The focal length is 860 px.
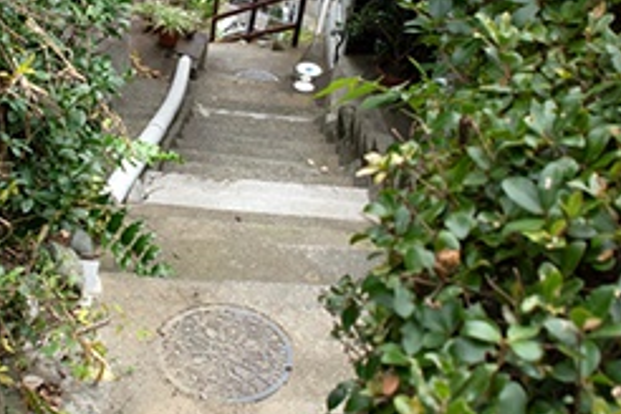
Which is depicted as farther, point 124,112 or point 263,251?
point 124,112

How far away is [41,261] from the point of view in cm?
345

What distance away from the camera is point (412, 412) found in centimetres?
115

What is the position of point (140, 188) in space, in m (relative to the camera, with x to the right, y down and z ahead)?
(-1.37, -0.15, 6.79)

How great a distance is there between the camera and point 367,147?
9.02 metres

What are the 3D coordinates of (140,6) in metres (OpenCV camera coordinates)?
(-1.97, -2.32, 9.61)

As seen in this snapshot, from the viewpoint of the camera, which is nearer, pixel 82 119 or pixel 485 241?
pixel 485 241

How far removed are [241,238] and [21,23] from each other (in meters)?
3.03

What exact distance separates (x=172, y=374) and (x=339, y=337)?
2645 millimetres

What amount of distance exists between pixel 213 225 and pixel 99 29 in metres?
2.65

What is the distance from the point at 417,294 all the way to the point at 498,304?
0.12 metres

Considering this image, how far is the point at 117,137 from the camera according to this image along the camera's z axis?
156 inches

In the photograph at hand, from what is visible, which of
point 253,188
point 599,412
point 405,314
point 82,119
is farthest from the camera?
point 253,188

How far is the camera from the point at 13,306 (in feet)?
10.0

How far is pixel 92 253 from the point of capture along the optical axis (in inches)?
189

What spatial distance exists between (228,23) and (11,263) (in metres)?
16.4

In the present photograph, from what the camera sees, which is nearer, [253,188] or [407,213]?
[407,213]

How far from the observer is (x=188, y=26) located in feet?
35.7

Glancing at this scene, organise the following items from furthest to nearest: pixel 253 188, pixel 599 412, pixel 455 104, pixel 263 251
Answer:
pixel 253 188, pixel 263 251, pixel 455 104, pixel 599 412

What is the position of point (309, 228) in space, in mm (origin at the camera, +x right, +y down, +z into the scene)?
(-30, 149, 6612)

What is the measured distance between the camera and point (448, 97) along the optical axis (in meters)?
1.74

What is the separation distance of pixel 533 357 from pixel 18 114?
2.67 m

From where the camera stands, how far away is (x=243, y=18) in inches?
812
